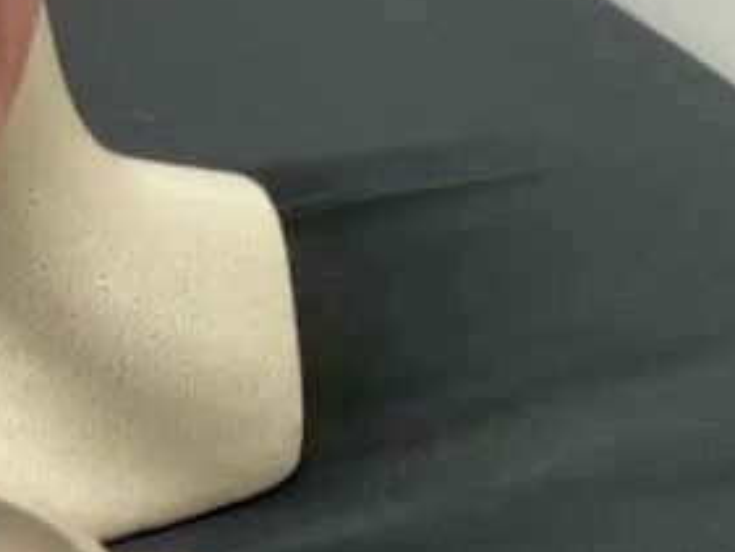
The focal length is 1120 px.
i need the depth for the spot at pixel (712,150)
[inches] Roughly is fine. Looks like 21 inches.
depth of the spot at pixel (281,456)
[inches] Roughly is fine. Estimated at 14 inches.
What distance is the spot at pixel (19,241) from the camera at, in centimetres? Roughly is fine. 34 centimetres or so.
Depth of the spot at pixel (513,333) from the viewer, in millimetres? Estimated at 424 millimetres.
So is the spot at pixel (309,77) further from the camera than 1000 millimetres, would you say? No.
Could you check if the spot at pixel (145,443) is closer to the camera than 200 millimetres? No.
